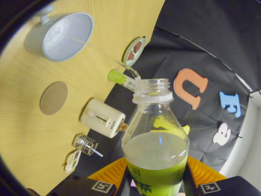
How far does the bottle at (156, 146) lie from the point of view of this shot?
1: 172 mm 2: 42 mm 3: 21 mm 4: 85 mm
Answer: 4
How far is the spot at pixel (150, 143) from me, looking through this camera?
1: 88 mm 2: 173 mm
Answer: 1
Roughly how far is the spot at pixel (164, 45) from the bottle at (156, 146) in the actual scene?
1: 3896 mm 2: 972 mm 3: 2453 mm 4: 1544 mm
Answer: 2
What's the depth to the spot at pixel (253, 122)?
1: 498 mm 2: 963 mm 3: 258 mm 4: 133 mm
Answer: 2
What's the camera's distance to the spot at pixel (143, 94)?
1: 206 mm 2: 98 mm
Answer: 2
So is the spot at pixel (193, 98) further from the camera than 2000 mm, would you say?
1: No 2: Yes
Answer: 1
i need the depth for the spot at pixel (210, 39)
1: 692 mm 2: 1248 mm 3: 2249 mm 4: 384 mm
Answer: 1
